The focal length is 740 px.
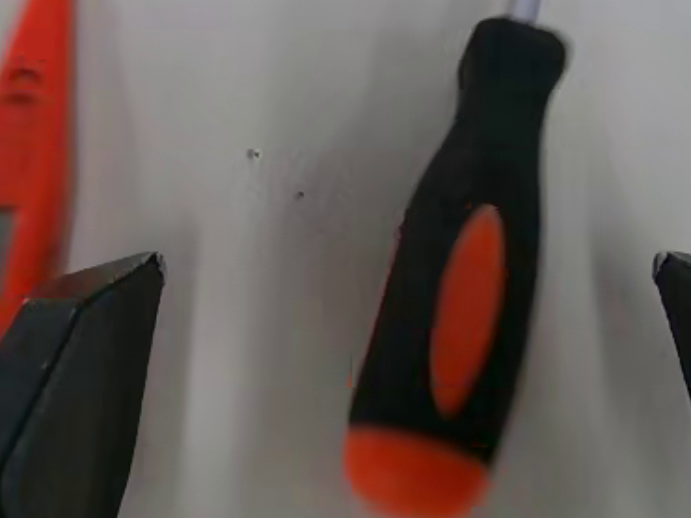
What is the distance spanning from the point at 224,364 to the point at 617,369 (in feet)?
0.19

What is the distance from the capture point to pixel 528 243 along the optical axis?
101mm

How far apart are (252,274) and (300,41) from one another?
41 mm

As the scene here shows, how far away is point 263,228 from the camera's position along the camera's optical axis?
114 mm

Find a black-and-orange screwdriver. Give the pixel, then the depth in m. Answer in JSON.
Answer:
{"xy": [455, 286], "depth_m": 0.096}

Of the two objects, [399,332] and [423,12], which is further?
[423,12]

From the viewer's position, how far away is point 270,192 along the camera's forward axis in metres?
0.12

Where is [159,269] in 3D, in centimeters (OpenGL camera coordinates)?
(-2.5, -0.1, -10.0)

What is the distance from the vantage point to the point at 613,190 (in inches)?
4.65

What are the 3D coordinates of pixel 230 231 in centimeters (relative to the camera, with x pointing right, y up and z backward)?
(-1.8, 0.4, -11.4)

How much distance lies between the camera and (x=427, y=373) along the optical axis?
93 mm

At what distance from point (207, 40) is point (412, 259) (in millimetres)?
53

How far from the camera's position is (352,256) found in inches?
4.48

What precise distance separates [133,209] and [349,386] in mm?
43

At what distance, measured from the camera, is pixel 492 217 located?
100 millimetres

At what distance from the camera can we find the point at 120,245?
0.11 meters
